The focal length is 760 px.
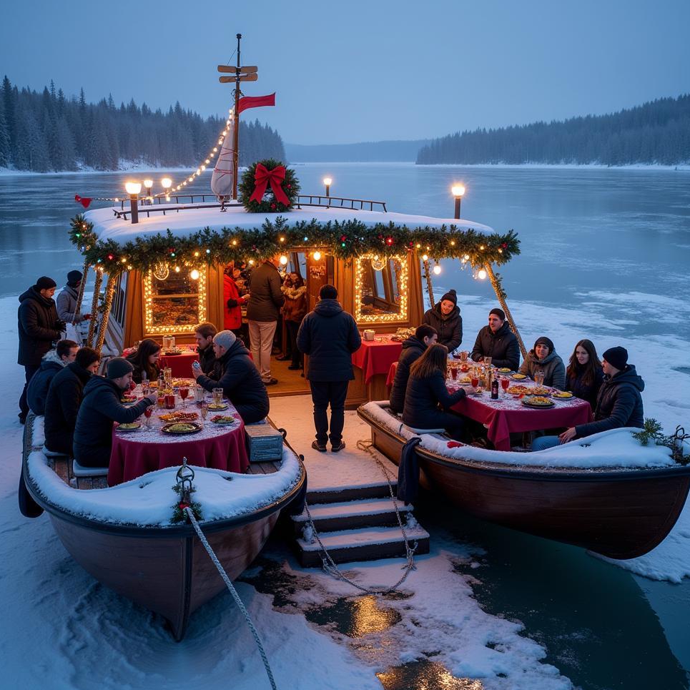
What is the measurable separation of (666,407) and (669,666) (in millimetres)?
6746

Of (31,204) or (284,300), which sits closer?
(284,300)

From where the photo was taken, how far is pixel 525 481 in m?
6.59

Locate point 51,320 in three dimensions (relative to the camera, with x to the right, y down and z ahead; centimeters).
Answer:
(-420, -35, 1092)

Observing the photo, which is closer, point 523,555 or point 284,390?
point 523,555

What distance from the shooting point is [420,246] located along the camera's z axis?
33.1 feet

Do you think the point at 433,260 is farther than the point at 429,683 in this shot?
Yes

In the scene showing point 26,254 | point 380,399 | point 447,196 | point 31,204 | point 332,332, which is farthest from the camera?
point 447,196

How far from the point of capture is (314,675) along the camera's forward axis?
5.44 m

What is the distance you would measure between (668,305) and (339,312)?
16.6 meters

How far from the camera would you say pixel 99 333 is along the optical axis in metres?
8.88

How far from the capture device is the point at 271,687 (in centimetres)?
530

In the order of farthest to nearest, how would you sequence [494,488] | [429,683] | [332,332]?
1. [332,332]
2. [494,488]
3. [429,683]

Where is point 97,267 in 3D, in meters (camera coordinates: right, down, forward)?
(-2.79, -0.87, 8.60)

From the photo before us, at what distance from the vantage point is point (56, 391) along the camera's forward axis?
23.1ft

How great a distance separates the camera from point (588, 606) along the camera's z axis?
6.62 metres

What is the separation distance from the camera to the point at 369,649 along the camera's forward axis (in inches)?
229

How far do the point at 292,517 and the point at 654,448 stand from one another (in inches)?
132

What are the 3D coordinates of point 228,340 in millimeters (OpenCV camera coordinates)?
(-1157, -42, 7551)

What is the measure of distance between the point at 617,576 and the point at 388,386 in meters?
3.90

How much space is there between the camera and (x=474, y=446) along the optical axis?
24.0 ft

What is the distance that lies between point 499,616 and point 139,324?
5.80m

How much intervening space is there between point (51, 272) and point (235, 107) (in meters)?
15.5
